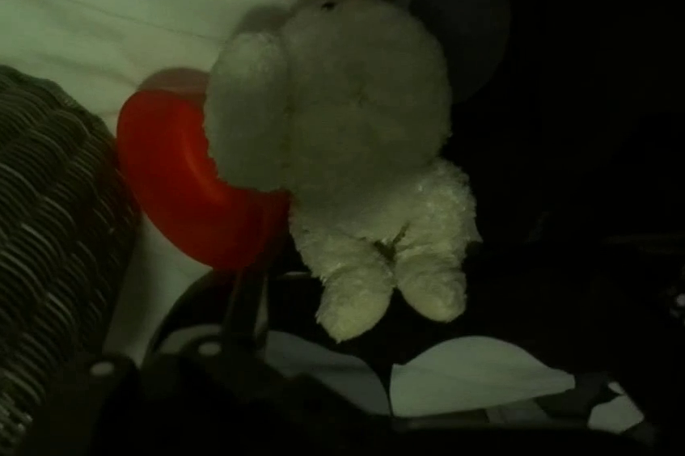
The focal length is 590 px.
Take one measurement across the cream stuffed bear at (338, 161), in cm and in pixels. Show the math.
Physical span ~ 17.2 cm
Opposite edges: (304, 3), (374, 325)
Apparent span = sqrt((374 - 304)**2 + (325 - 3)**2) = 330 px
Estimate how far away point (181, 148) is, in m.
0.378
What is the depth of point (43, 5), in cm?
35.1
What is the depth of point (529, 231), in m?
0.351
